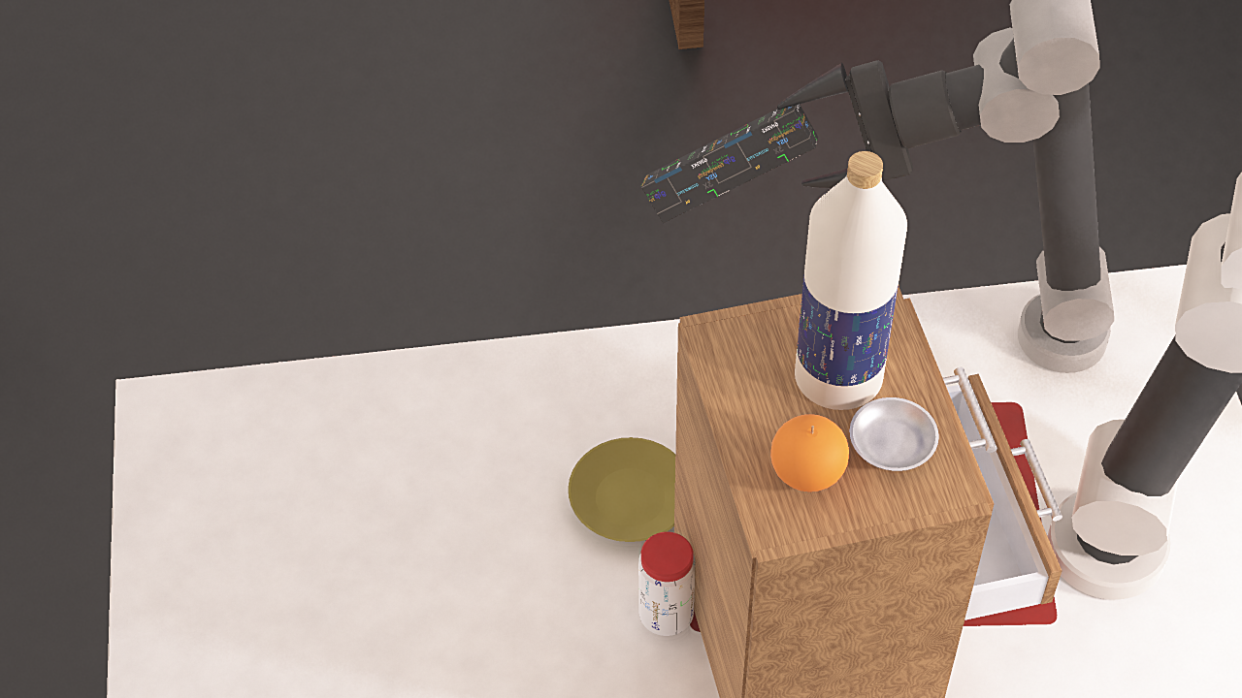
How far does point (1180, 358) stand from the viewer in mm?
2028

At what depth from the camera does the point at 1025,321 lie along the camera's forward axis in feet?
8.315

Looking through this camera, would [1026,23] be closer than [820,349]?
No

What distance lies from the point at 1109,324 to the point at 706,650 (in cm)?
64.4

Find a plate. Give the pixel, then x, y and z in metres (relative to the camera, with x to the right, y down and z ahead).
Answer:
[625, 489], at (0.005, 0.169, 2.428)

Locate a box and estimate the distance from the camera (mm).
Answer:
(730,162), 2284 mm

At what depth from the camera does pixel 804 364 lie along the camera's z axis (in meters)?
1.956

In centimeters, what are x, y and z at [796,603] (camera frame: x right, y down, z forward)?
(17.0, 24.7, 195.7)

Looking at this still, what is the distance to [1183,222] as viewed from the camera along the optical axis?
3.677 meters

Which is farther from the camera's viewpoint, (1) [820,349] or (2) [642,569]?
(2) [642,569]

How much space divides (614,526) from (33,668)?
4.021 feet

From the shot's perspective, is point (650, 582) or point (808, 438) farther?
point (650, 582)

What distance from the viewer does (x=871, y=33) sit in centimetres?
397.7

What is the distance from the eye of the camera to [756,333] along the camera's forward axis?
2.039 m

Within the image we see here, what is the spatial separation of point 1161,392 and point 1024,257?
157.9cm

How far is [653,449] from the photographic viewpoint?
2.444 m

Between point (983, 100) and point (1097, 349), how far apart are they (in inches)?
18.55

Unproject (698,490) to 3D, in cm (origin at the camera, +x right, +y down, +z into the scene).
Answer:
(8.1, 14.9, 212.8)

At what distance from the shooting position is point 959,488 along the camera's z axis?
1.925m
